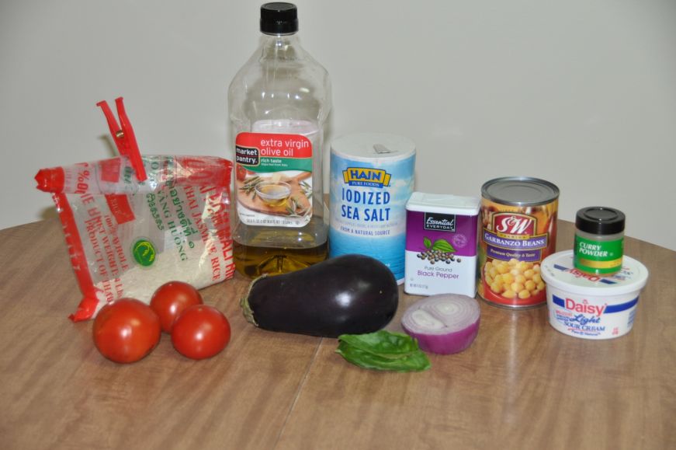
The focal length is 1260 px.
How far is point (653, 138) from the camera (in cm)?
163.2
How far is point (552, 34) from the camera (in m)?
1.579
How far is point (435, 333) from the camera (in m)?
1.191
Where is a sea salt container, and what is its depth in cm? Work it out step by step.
Position in the image: (371, 197)
Endpoints: (371, 133), (371, 256)
Size in the image = 256 - 133 = 123 px
Real size ≈ 12.6 cm
Distance = focal length × real size / size in the image = 1260 × 12.6 / 123 = 129.1 cm
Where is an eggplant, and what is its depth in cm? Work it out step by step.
Position in the image: (325, 298)
Endpoints: (241, 307), (398, 290)
Size in the image = √((398 - 241)² + (307 - 290)²) = 158 px
Real size ≈ 15.3 cm
Distance = focal length × real size / size in the image = 1260 × 15.3 / 158 = 122.0 cm
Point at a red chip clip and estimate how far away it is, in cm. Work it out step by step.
Position in the image: (124, 136)
Endpoints: (105, 100), (143, 180)
Size in the image = √((143 - 105)² + (180 - 100)²) = 89 px
Real size ≈ 8.9 cm
Distance = focal length × real size / size in the image = 1260 × 8.9 / 89 = 126.0 cm
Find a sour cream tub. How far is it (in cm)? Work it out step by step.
Position in the image: (591, 298)
Endpoints: (546, 291), (637, 303)
Size in the image = √((637 - 546)² + (303 - 291)²) = 92 px
Real size ≈ 8.9 cm
Distance = focal length × real size / size in the image = 1260 × 8.9 / 92 = 121.9 cm
